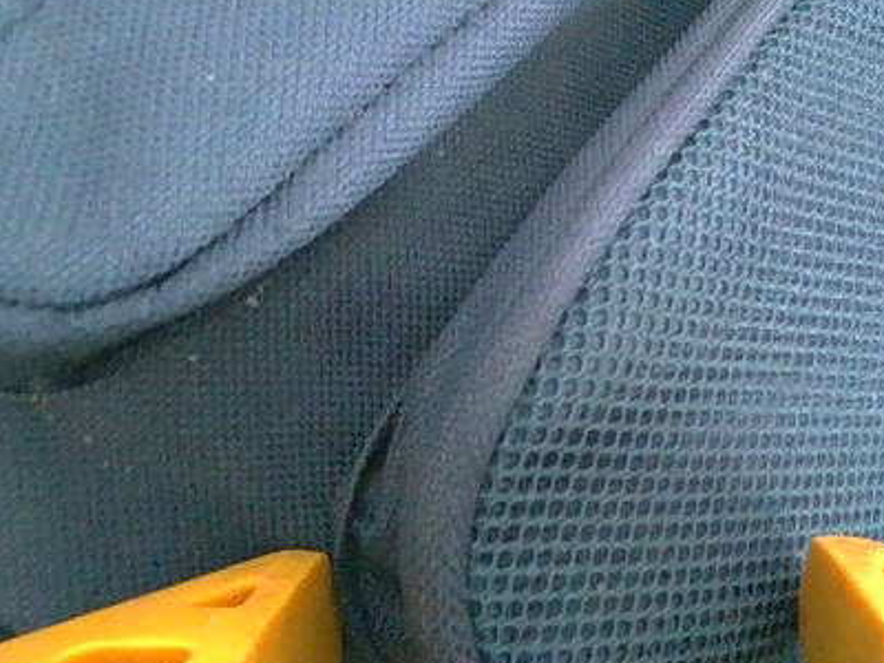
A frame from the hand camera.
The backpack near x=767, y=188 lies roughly 2 in from the fingertips.
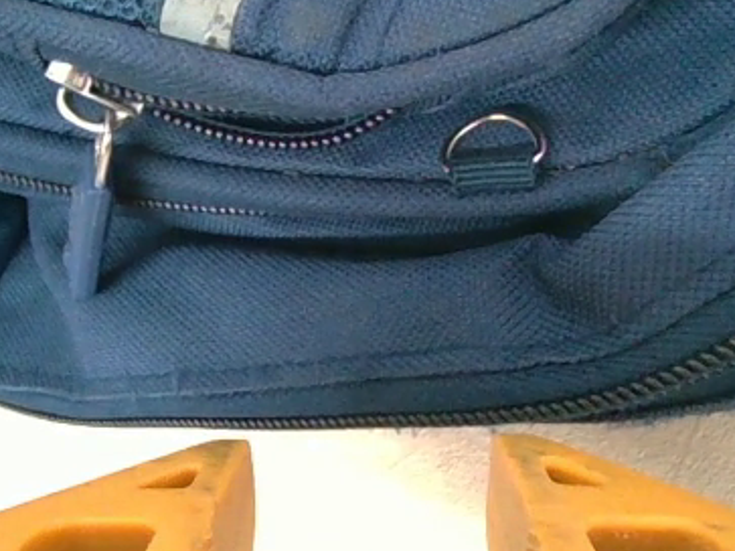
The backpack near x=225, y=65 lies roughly 2 in from the fingertips.
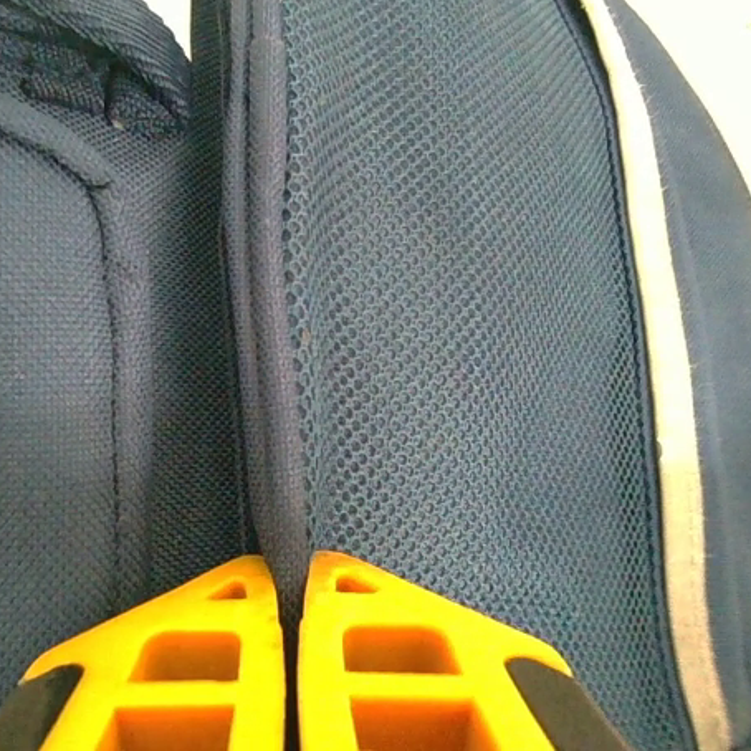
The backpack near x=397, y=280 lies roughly 2 in from the fingertips.
